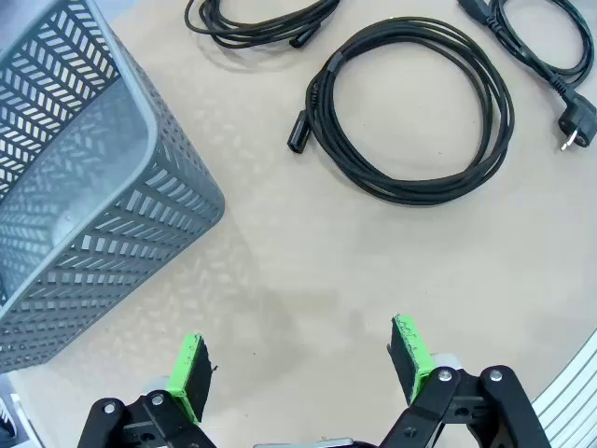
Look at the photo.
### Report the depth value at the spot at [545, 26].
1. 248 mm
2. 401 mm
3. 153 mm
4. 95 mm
1

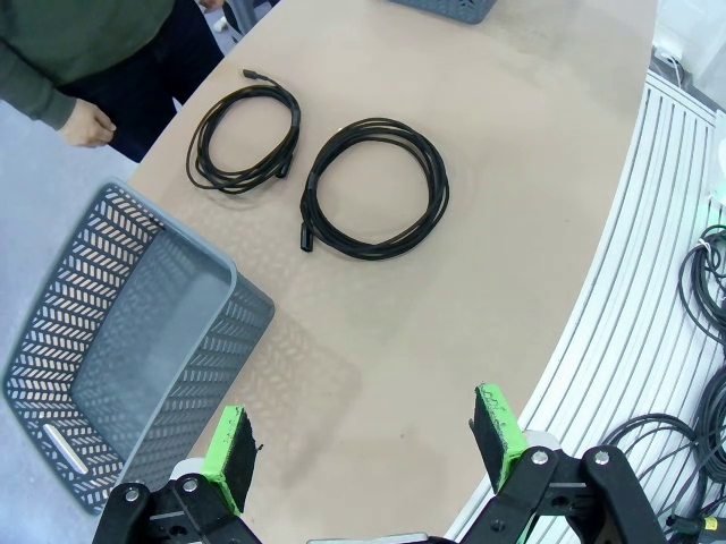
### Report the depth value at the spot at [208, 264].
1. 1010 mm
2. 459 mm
2

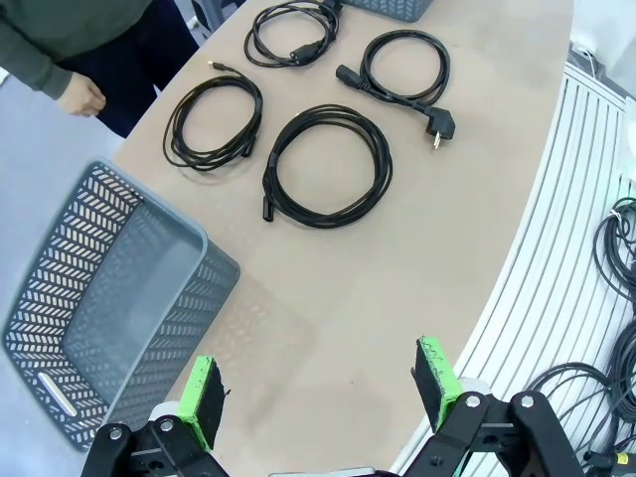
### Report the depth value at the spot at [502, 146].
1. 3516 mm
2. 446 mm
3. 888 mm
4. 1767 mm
2

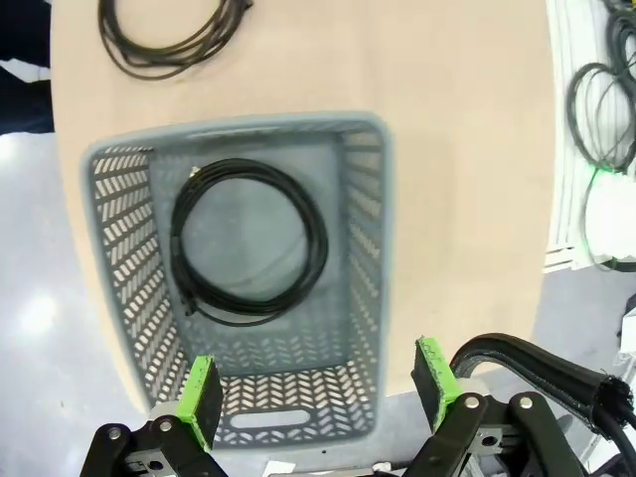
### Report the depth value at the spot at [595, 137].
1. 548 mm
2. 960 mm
1

